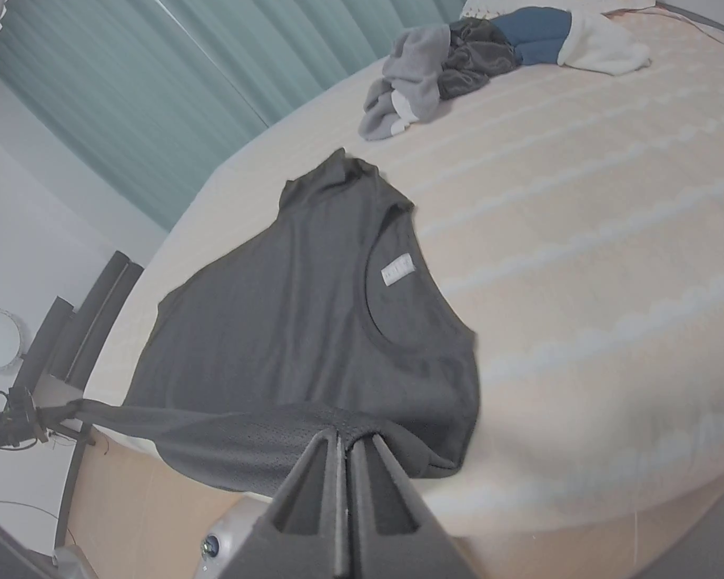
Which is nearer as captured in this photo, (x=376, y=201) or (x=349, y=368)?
(x=349, y=368)

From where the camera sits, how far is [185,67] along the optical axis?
1058 mm

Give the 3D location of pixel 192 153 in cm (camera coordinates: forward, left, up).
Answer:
(156.7, 117.0, 95.4)

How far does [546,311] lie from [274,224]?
41.2 centimetres

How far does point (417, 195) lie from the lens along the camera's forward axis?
311mm

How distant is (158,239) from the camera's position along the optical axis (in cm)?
218.5

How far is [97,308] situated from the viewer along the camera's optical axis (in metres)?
1.600

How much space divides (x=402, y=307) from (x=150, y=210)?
2.797 m

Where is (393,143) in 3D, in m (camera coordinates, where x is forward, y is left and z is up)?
(0.413, -0.054, 0.237)

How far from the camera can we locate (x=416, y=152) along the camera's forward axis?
36.4 cm

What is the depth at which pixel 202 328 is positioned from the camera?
38.5cm

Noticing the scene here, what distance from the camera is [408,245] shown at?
0.270 meters

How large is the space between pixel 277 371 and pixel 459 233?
22.1cm

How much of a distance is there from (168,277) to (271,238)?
487mm

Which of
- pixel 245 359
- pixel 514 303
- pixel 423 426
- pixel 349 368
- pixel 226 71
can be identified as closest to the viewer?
pixel 423 426

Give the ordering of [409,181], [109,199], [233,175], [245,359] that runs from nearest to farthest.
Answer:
[245,359] → [409,181] → [233,175] → [109,199]

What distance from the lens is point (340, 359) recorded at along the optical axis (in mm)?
230

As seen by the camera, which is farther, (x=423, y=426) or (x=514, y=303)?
(x=514, y=303)

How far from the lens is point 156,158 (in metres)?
1.579

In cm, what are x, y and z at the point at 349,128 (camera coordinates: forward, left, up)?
(56.6, 2.4, 36.6)

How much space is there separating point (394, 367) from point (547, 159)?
25.9 cm

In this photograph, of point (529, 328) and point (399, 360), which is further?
point (399, 360)

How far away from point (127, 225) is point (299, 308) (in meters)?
2.678
